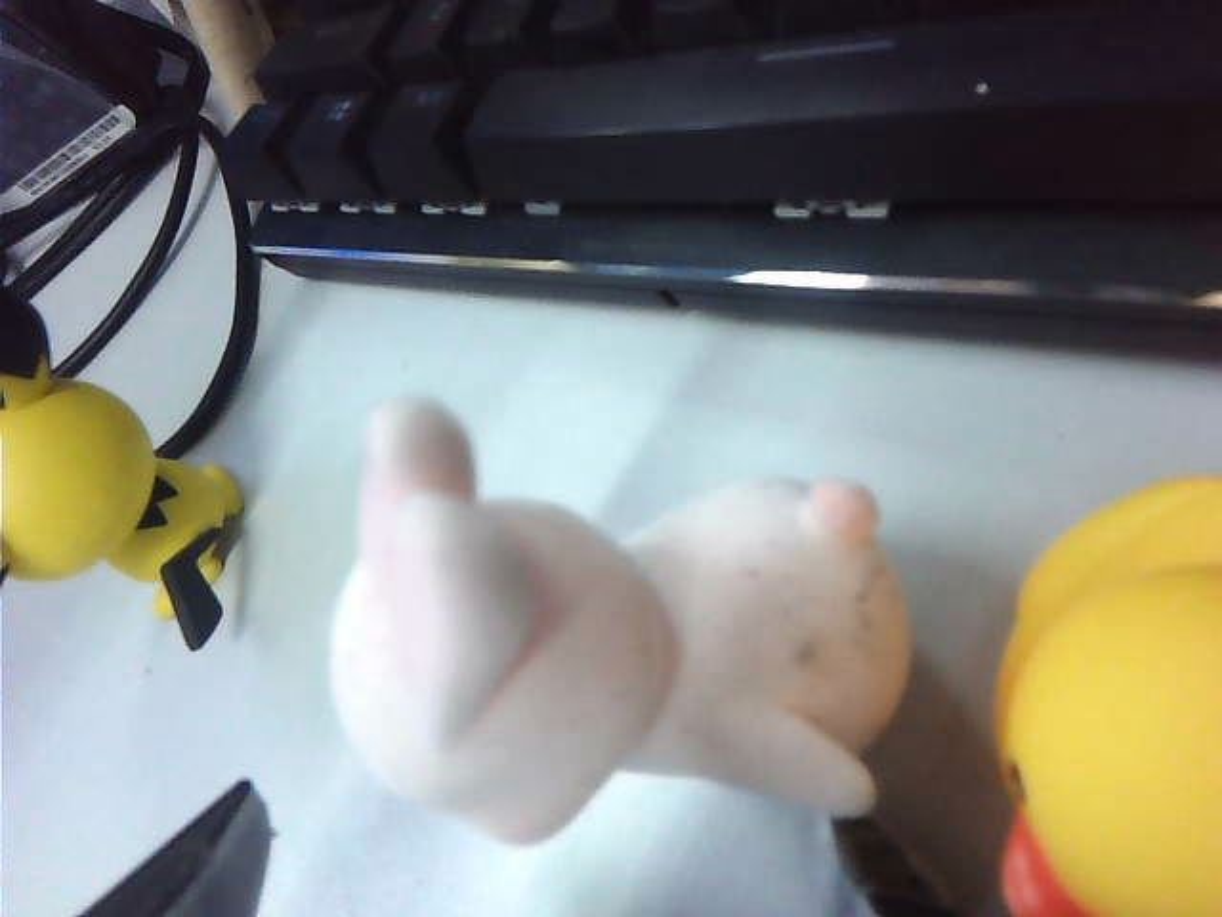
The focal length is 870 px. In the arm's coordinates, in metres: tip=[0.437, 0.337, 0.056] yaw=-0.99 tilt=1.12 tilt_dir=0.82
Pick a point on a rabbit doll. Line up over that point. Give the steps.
Rabbit doll: pixel (594, 652)
Going straight down, the gripper lands at: (540, 793)
Offset right in the image ≈ 0.015 m
Offset up in the image ≈ 0.009 m
Image right, in the arm's axes = (cos(yaw), sin(yaw)) = (cos(-0.99), sin(-0.99)) = (0.549, -0.836)
Image up, in the arm's axes = (-sin(yaw), cos(yaw)) = (0.836, 0.549)
Move = offset right * image right + offset up * image up = 0.015 * (0.549, -0.836) + 0.009 * (0.836, 0.549) = (0.016, -0.008) m
Goal = tip + move = (0.437, 0.337) + (0.016, -0.008) = (0.453, 0.329) m
Distance to move = sqrt(0.016^2 + (-0.008)^2) = 0.018 m
Already lined up (within 0.02 m)? 0.018 < 0.02, so yes
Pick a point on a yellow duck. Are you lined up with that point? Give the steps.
Yellow duck: pixel (1117, 709)
Going straight down, the gripper lands at: (540, 793)
Offset right in the image ≈ 0.057 m
Offset up in the image ≈ 0.001 m
Image right, in the arm's axes = (cos(yaw), sin(yaw)) = (cos(-0.99), sin(-0.99)) = (0.549, -0.836)
Image up, in the arm's axes = (-sin(yaw), cos(yaw)) = (0.836, 0.549)
Move = offset right * image right + offset up * image up = 0.057 * (0.549, -0.836) + 0.001 * (0.836, 0.549) = (0.032, -0.047) m
Goal = tip + move = (0.437, 0.337) + (0.032, -0.047) = (0.469, 0.290) m
Distance to move = sqrt(0.032^2 + (-0.047)^2) = 0.057 m
Lined up (within 0.02 m)? 0.057 >= 0.02, so no
